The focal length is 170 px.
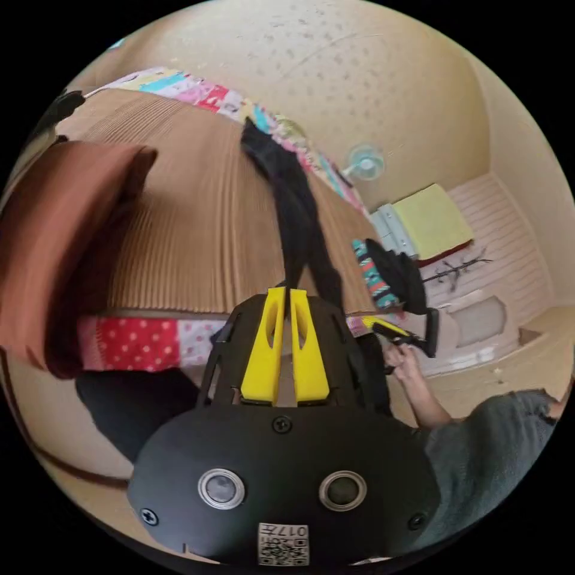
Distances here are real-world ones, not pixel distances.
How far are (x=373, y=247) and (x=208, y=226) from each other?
2.569ft

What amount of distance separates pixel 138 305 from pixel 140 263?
0.211ft

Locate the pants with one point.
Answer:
[288,179]

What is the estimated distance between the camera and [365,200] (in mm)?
2222

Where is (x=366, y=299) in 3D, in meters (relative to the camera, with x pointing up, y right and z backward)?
(-0.029, 0.346, -0.712)

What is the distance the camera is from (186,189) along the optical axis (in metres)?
0.284

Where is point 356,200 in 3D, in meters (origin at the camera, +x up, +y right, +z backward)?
(0.907, 0.659, -1.443)

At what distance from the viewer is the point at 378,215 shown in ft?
7.614

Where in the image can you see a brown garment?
(59, 240)

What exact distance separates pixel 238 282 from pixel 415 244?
106.27 inches

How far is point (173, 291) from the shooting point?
218mm

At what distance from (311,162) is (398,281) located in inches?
40.19

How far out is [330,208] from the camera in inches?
33.24

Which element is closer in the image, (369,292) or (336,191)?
(369,292)

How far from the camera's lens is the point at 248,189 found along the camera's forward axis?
428mm

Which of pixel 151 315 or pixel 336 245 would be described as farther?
pixel 336 245

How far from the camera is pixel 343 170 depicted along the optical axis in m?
1.592

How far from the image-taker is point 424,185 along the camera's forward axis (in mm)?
1865

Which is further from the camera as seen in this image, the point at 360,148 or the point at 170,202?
the point at 360,148
